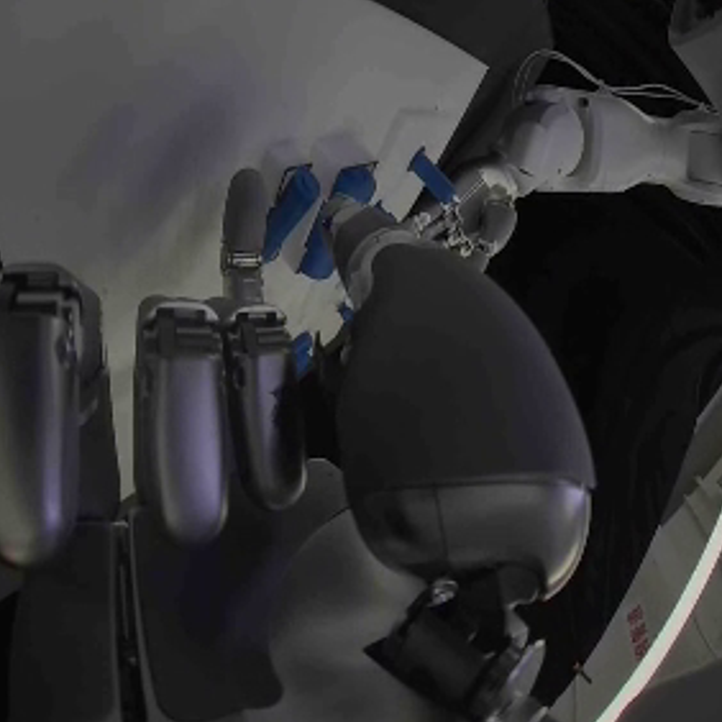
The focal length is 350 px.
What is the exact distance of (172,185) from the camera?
0.108m

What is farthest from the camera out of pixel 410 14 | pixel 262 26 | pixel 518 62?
pixel 518 62

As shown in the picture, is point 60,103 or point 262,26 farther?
point 262,26

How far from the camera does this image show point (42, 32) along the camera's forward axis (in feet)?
0.132

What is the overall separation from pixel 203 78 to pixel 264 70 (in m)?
0.027

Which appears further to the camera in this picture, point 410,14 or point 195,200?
point 410,14

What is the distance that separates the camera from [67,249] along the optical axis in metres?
0.086

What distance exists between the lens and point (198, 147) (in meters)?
0.106

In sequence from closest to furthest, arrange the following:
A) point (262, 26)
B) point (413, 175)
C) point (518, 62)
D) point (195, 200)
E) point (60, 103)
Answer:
1. point (60, 103)
2. point (262, 26)
3. point (195, 200)
4. point (413, 175)
5. point (518, 62)

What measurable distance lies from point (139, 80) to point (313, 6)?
0.239 feet

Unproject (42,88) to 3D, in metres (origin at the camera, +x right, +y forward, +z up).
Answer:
(-0.079, 0.049, 0.051)

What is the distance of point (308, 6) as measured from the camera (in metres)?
0.099

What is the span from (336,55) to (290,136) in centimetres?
3.8

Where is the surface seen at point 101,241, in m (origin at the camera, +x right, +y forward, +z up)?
(-0.093, 0.097, 0.031)

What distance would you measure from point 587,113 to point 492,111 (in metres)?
0.136

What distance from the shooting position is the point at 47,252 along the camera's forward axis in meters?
0.080

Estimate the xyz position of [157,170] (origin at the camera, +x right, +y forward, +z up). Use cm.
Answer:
(-7.1, 9.8, 5.2)

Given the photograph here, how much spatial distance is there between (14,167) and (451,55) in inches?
10.79

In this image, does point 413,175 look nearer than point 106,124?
No

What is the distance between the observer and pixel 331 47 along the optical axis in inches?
4.83

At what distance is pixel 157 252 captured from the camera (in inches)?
4.89

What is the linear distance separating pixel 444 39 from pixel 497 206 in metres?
0.242

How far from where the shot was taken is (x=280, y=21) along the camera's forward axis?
9.5cm
